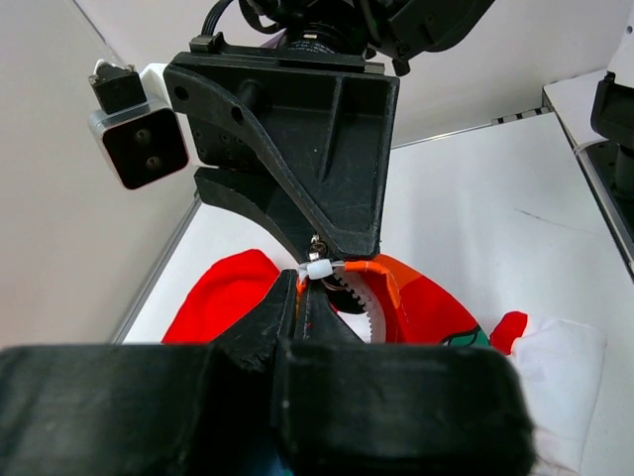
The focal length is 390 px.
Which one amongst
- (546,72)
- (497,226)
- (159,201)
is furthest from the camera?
(159,201)

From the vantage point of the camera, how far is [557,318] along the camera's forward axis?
0.388m

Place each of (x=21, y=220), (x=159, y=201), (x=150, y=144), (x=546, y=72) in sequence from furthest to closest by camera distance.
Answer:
(x=159, y=201) > (x=546, y=72) > (x=21, y=220) > (x=150, y=144)

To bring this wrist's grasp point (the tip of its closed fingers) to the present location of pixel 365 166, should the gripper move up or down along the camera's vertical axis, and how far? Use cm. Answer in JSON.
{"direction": "up", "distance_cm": 4.5}

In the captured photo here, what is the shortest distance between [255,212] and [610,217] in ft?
1.467

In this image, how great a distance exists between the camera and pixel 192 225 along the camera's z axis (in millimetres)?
816

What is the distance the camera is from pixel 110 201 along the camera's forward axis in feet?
2.333

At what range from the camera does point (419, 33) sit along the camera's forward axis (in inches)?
8.97

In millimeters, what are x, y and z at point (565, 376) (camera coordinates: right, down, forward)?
(226, 123, 351)

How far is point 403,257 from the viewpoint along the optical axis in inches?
20.82

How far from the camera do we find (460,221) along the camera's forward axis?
0.534m

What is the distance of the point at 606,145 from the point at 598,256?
0.186 meters

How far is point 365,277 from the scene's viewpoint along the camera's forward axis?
13.6 centimetres

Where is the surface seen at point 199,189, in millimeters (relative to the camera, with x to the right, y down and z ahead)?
(-66, -29, 217)

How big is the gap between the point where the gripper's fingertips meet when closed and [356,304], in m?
0.023

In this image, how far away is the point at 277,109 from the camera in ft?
0.559

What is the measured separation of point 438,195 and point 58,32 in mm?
692

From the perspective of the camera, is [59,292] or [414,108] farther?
[414,108]

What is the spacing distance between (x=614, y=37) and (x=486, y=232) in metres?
0.400

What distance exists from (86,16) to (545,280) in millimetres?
872

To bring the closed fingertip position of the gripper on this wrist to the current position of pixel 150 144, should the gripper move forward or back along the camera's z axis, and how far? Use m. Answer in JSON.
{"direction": "forward", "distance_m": 0.065}

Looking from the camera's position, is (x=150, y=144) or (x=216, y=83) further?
(x=150, y=144)

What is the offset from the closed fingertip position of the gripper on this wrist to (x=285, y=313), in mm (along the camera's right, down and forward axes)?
(-2, 2, -47)

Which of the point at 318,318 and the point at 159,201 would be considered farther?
the point at 159,201

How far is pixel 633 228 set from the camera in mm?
419

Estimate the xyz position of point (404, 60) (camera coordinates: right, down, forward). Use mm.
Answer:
(54, -111, 238)

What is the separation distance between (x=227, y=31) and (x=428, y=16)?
584 mm
